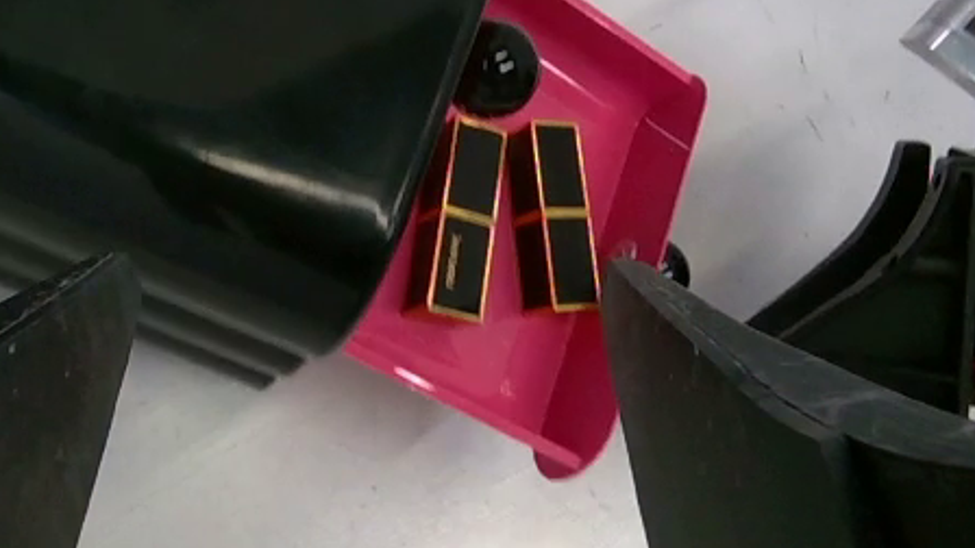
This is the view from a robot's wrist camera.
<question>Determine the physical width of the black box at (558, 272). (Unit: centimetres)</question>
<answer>3cm</answer>
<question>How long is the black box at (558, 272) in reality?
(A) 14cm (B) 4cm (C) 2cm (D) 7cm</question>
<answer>D</answer>
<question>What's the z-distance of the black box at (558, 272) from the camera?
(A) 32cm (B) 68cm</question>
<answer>A</answer>
